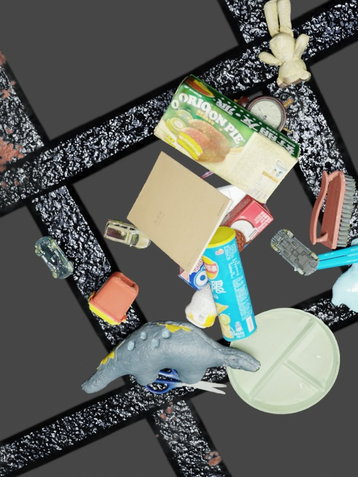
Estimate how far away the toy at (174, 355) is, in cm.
119.3
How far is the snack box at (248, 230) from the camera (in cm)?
115.6
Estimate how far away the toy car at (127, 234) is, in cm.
117.3
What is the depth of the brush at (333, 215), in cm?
115.4
